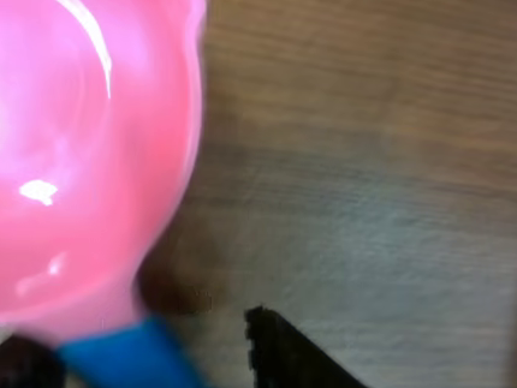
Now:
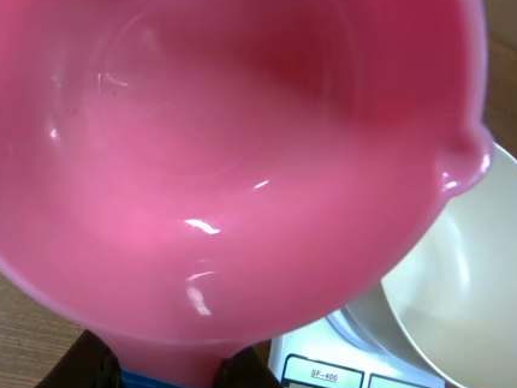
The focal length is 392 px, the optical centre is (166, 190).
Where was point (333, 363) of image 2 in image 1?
out of view
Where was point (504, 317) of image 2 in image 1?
out of view
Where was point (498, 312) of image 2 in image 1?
out of view
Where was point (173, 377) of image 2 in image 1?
moved
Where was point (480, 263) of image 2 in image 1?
out of view
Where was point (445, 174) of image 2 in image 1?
moved
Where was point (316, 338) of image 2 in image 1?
out of view
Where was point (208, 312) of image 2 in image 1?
moved
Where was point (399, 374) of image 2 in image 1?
out of view
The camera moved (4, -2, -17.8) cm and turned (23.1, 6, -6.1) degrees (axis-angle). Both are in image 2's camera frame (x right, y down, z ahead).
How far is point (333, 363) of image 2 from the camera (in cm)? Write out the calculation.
Match in image 1: out of view, so can't triangulate
Depth by eye ≈ 28.3 cm
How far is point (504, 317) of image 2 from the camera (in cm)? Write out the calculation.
Match in image 1: out of view, so can't triangulate
Depth by eye ≈ 27.4 cm
